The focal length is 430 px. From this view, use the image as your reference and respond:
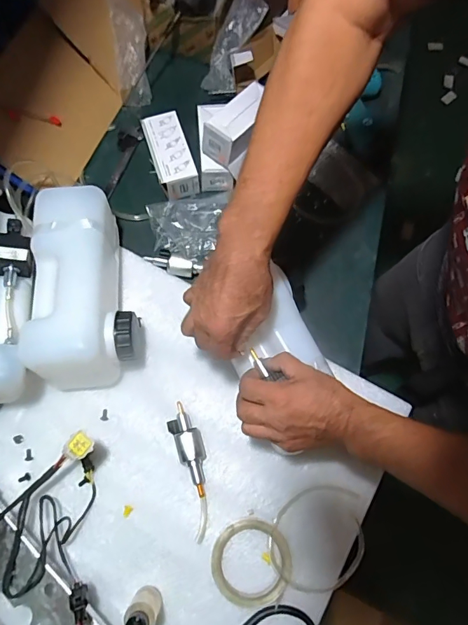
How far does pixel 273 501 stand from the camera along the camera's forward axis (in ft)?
1.913

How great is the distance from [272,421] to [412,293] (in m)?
0.377

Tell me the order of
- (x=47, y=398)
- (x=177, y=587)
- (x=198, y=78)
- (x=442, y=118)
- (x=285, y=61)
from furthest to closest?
1. (x=442, y=118)
2. (x=198, y=78)
3. (x=47, y=398)
4. (x=177, y=587)
5. (x=285, y=61)

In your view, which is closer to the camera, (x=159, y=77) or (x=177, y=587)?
(x=177, y=587)

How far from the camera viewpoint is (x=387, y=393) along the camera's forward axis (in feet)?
2.061

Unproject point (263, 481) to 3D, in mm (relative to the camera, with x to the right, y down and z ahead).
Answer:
(40, 231, 591)

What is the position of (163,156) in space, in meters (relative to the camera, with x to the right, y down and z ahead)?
(-0.113, -0.251, 0.694)

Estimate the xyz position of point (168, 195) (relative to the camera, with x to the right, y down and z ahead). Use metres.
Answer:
(-0.107, -0.192, 0.709)

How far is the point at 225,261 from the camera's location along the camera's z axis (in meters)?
0.433

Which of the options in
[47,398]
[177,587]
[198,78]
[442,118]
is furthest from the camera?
[442,118]

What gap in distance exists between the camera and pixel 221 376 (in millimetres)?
634

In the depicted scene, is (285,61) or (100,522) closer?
(285,61)

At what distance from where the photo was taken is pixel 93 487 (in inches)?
22.75

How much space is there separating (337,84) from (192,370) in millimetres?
414

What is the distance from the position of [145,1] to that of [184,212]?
1.219ft

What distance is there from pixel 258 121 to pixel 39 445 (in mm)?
500

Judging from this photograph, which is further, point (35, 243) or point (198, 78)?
point (198, 78)

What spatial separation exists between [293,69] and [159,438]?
47.9cm

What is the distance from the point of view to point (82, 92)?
0.723 meters

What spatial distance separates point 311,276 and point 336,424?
0.296m

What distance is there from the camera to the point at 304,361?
522 mm

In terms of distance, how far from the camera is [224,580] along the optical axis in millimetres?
544

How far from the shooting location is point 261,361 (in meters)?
0.524
